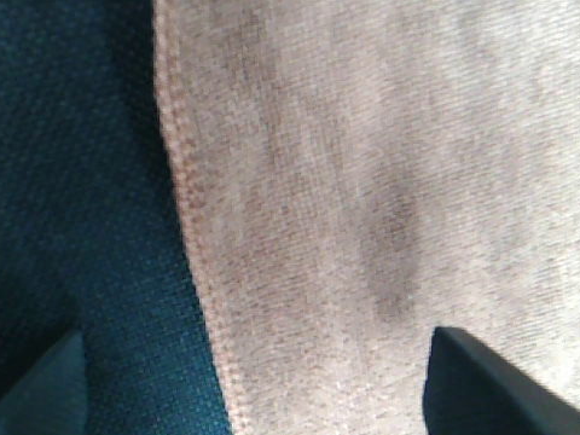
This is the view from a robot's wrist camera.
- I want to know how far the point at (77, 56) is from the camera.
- Approximately 10.0 cm.
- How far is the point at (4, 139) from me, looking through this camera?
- It's roughly 10.1 cm from the lens.
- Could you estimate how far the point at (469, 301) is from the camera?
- Somewhere near 14.4 cm.
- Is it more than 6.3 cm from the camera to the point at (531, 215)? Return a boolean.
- true
